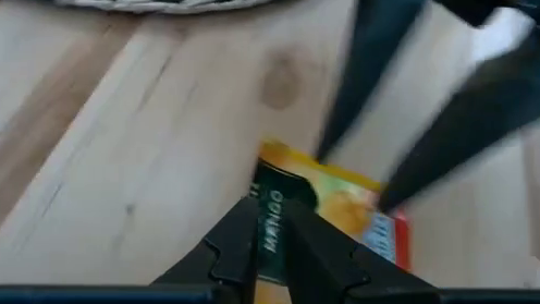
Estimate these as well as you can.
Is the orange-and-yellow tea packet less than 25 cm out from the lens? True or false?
true
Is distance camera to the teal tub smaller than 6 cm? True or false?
can't see any teal tub
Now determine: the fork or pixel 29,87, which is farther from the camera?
fork not found
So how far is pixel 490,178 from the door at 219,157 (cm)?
not in this picture
